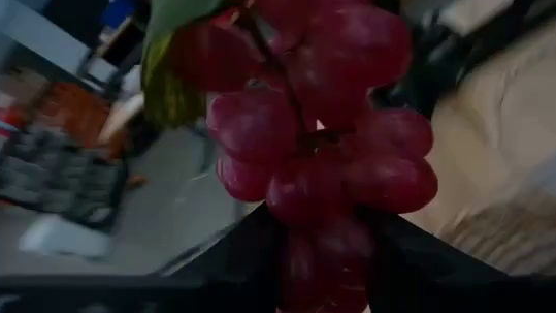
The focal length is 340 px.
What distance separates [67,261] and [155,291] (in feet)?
15.98

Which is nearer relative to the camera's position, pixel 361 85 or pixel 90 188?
pixel 361 85

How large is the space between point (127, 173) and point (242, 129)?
4.93m

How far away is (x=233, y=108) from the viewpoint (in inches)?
3.38

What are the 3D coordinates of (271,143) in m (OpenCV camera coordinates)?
(-0.001, -0.003, 0.083)

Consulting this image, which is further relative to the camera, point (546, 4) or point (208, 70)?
point (546, 4)

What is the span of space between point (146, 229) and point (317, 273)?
3.56 m

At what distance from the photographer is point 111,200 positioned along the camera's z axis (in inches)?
167.76

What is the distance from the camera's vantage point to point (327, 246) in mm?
82

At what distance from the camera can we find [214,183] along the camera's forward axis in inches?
113.81

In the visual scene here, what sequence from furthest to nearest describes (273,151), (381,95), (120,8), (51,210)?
(120,8)
(51,210)
(381,95)
(273,151)

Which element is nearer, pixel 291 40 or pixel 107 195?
pixel 291 40

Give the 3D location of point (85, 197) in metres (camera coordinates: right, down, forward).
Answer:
(-2.317, 0.496, 4.104)

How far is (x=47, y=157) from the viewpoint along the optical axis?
4.05m

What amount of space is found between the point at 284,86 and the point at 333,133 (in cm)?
2.0

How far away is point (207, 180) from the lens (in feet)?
9.82

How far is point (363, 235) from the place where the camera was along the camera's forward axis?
8.5 cm

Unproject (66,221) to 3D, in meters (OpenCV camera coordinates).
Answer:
(-2.321, 0.714, 3.753)

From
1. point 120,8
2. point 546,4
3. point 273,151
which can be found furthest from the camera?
point 120,8

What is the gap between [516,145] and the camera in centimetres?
45.8

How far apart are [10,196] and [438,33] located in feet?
14.62

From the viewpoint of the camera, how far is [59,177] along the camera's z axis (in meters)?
4.03

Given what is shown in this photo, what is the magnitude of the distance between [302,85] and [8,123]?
194.25 inches
